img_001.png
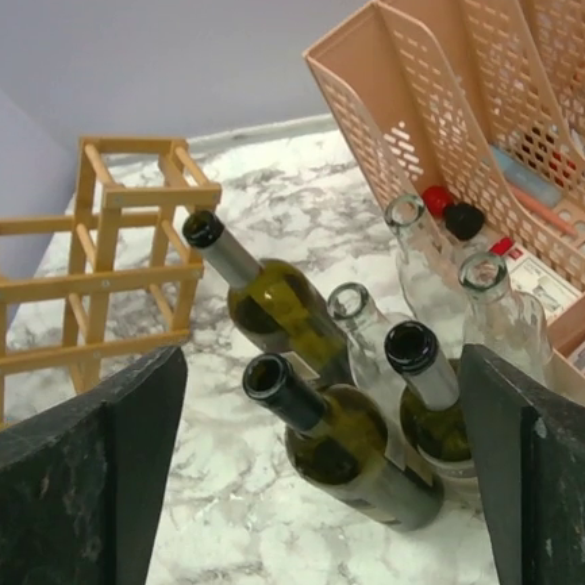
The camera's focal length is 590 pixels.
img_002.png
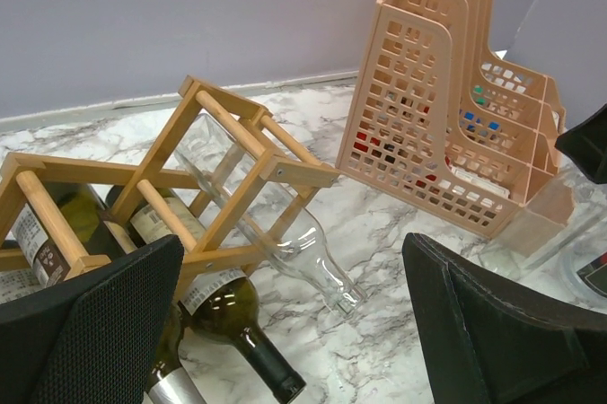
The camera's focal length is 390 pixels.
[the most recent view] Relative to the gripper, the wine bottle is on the left.
